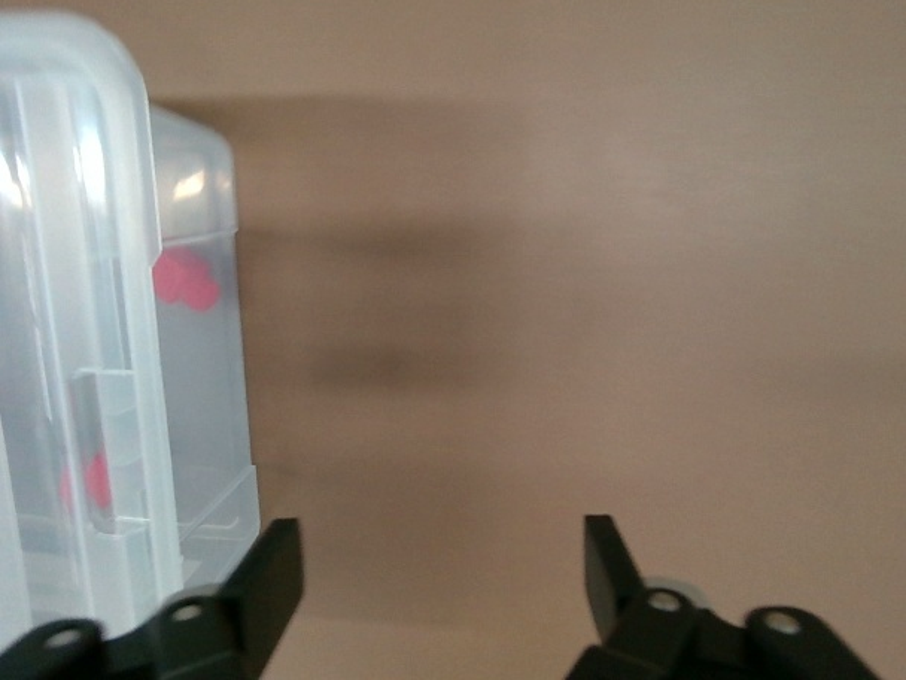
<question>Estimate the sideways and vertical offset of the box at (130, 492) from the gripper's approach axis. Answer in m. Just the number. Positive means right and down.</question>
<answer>(-0.167, 0.041)</answer>
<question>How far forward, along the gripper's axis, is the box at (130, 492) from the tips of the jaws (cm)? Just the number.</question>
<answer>12.7</answer>
